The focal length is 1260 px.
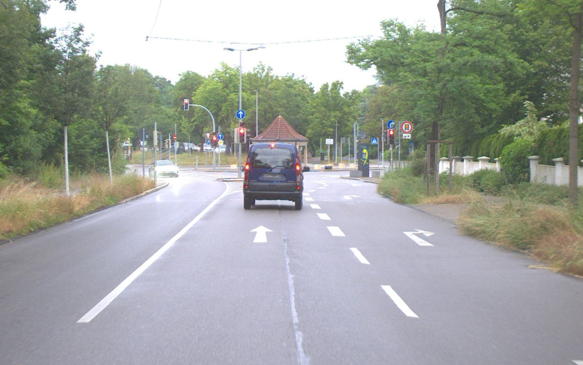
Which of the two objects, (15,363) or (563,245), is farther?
(563,245)

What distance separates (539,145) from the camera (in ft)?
154

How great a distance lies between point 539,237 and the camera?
20874 mm

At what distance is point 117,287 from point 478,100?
28.2 metres

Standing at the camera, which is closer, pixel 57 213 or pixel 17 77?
pixel 17 77

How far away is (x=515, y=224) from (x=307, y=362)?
14.9 m

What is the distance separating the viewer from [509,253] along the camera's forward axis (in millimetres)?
21469

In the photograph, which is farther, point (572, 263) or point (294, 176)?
point (294, 176)

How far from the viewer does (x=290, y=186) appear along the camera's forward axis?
111 ft

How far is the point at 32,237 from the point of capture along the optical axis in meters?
25.3

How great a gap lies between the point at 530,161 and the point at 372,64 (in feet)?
22.7

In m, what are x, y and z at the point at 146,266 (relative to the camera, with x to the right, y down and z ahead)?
(-2.11, 1.20, 18.24)

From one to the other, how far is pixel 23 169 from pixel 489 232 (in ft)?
106

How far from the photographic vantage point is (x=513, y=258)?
21130 mm

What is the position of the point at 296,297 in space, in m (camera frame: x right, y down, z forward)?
(0.05, 1.30, 14.39)

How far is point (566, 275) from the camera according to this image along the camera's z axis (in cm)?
1765

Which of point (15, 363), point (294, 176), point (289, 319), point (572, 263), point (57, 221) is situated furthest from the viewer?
point (294, 176)

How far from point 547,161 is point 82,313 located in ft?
113

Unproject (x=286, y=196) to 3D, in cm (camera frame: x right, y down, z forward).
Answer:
(-13, 37, 3377)

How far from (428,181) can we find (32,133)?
18.2 m

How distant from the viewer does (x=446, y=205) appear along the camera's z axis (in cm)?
4008

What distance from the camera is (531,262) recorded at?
20375mm

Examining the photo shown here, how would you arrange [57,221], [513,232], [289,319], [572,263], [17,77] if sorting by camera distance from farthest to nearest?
1. [57,221]
2. [17,77]
3. [513,232]
4. [572,263]
5. [289,319]
